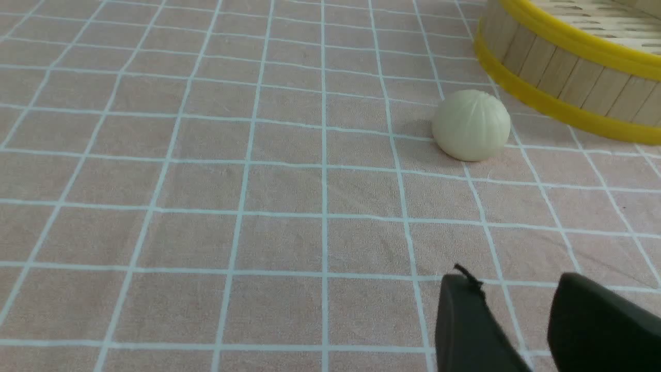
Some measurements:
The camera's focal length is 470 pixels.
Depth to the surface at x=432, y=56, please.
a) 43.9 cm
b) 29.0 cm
a
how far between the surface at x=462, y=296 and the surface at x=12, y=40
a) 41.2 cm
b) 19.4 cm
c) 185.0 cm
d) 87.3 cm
a
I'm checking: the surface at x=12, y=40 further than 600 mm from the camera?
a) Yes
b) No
b
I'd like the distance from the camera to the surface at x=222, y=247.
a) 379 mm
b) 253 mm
b
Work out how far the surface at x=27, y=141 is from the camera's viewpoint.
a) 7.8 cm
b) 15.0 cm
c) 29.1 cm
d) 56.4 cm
c
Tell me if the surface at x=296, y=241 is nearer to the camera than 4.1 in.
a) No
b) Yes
a
